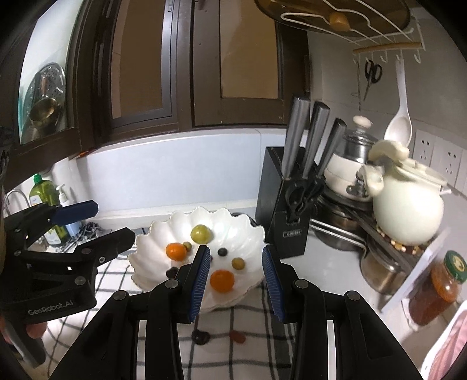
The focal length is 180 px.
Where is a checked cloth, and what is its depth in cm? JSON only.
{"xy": [248, 345], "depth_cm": 21.4}
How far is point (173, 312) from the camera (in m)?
0.063
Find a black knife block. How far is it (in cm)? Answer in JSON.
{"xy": [277, 205], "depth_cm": 32.6}
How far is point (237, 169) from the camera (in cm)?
47.6
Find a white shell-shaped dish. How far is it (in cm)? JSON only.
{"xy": [163, 234], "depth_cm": 40.7}
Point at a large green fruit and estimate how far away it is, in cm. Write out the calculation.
Position in the image: (201, 233)
Opposite edges: (195, 242), (208, 227)
Apparent size = √((208 - 195)² + (242 - 227)²) = 20 px
True size ≈ 4.7 cm
Distance from the camera = focal length × true size / apparent size = 180 × 4.7 / 20 = 42.3 cm
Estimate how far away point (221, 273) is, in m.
0.302
